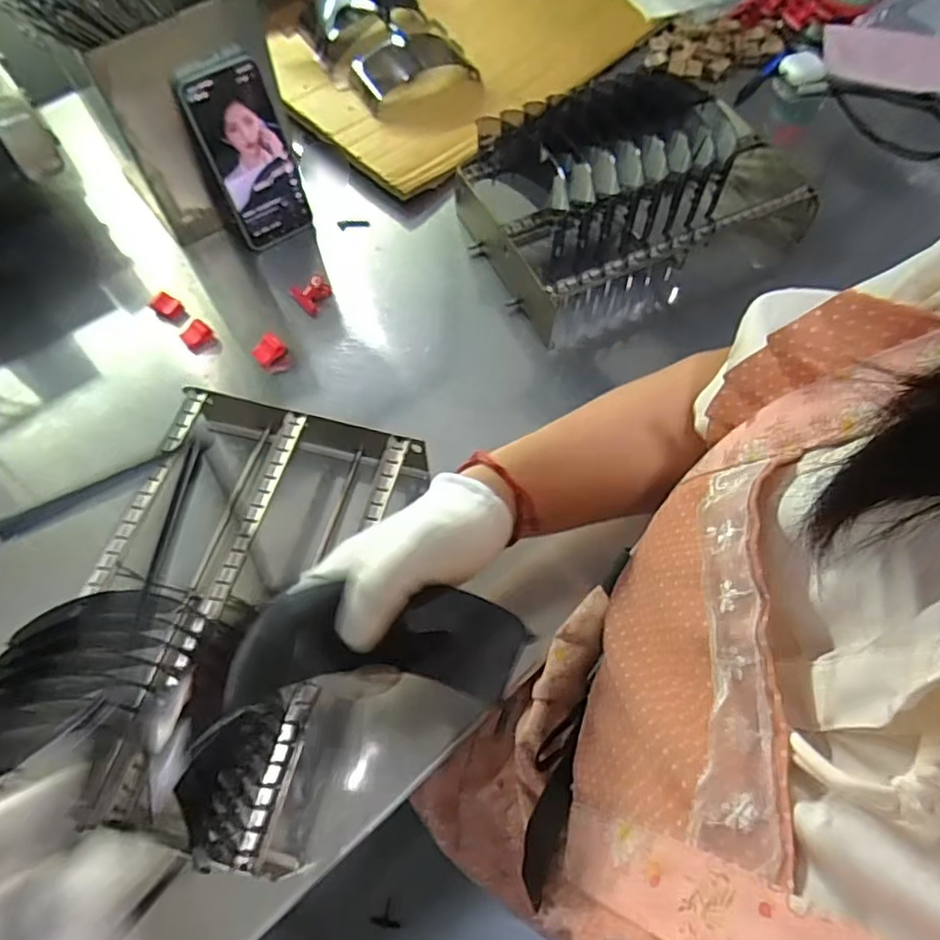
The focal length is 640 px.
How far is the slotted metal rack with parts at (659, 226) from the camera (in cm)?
64.6
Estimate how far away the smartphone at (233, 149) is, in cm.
60.7
